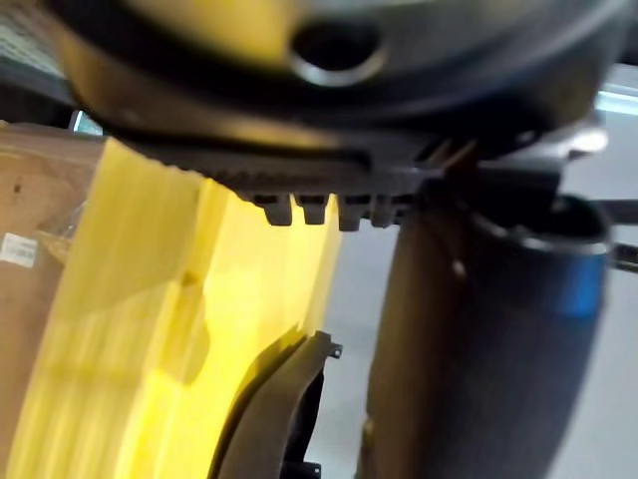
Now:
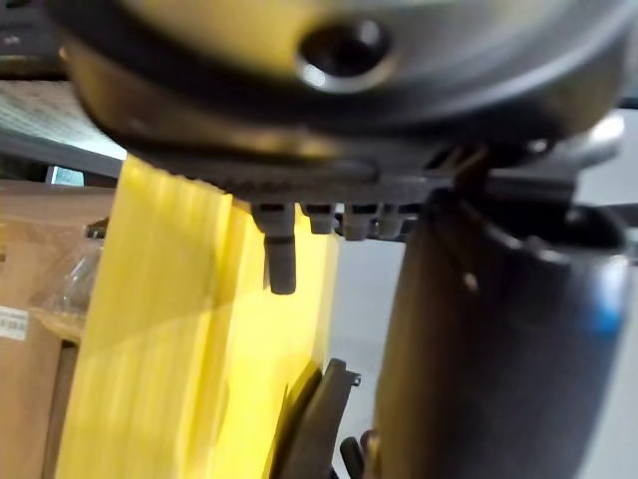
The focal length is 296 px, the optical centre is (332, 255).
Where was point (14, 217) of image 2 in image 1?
[32, 150]
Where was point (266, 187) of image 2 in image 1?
on the gripper
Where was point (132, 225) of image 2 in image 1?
hidden
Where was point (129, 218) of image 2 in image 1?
hidden
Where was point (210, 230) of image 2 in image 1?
hidden
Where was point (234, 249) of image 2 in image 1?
hidden
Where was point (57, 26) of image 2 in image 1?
on the gripper
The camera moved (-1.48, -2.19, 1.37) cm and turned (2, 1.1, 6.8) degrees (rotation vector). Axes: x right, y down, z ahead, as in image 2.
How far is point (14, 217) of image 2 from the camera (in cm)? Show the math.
Same point in image 1: (32, 150)
Lens distortion: small
Corrected for the turn = (32, 150) rotated by (-2, -1.1, -6.8) degrees = (13, 196)
Shift in y = 196 - 217 = -21 px
Pixels from centre = 196 - 255 = -59 px
Depth = (focal length × move down - pixels from centre × move ahead) / shift = (296 × (-2.19) - (-59) × 1.37) / (-21) = (-648.24 - (-80.83)) / (-21) = -567.41 / (-21) = 27.0 cm
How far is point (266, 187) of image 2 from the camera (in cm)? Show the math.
Same point in image 1: it moves with the camera, so can't triangulate
Estimated depth ≈ 6.4 cm
